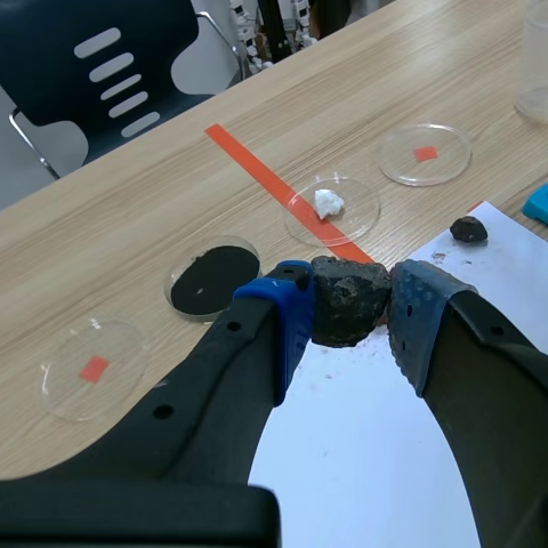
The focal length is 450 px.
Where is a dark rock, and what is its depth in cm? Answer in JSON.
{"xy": [351, 290], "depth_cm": 14.2}
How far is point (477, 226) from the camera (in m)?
0.360
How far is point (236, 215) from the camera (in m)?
0.447
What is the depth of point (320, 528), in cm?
26.6
